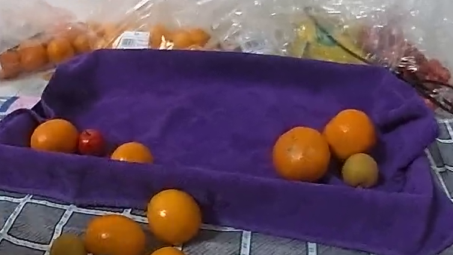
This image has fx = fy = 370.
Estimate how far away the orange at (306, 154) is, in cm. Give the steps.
Actual size ≈ 4.2 cm
Endpoints: (272, 154), (330, 154)
Size in pixels = 330 - 272 = 58 px
Depth = focal length × actual size / size in pixels = 370 × 4.2 / 58 = 26.8 cm
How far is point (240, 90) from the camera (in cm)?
38.0
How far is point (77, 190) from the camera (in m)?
0.258
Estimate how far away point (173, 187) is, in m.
0.239
